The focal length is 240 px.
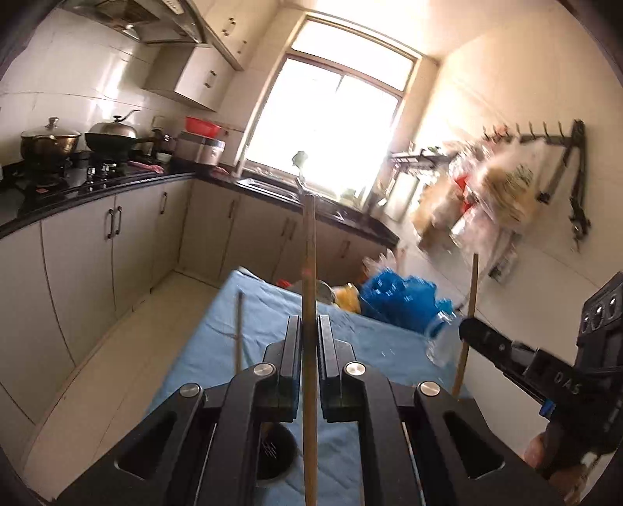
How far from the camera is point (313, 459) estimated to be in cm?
9.1

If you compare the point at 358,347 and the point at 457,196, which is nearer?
the point at 358,347

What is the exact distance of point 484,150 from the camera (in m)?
0.677

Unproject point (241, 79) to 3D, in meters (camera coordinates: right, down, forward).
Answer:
(-0.592, -1.576, 1.585)

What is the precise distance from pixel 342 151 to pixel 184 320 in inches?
70.95

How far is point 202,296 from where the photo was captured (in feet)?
5.032

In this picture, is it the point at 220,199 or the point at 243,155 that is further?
the point at 243,155

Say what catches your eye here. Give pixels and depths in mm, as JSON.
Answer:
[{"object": "dark round holder", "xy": [274, 450], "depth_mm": 188}, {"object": "blue cloth", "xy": [249, 310], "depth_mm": 509}]

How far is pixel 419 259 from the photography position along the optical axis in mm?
1220

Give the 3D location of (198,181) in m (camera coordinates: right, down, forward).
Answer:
(-0.738, -0.527, 1.412)

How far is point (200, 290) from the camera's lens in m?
1.599

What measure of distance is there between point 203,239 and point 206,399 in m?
1.682

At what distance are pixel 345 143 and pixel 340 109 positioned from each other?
0.334 meters

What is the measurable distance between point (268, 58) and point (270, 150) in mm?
902

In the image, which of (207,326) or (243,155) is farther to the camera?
(243,155)

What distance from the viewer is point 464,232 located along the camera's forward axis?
2.431 ft

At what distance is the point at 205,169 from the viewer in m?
1.458

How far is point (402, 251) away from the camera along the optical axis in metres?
1.443
